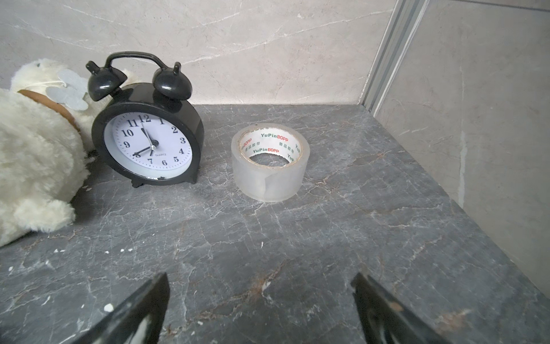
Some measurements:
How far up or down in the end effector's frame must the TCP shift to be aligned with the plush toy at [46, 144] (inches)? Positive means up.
1.2
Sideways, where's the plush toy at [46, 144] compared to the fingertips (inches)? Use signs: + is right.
-7.9
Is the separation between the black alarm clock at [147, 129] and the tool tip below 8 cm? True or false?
false
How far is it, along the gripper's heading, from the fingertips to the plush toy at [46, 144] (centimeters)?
10.3
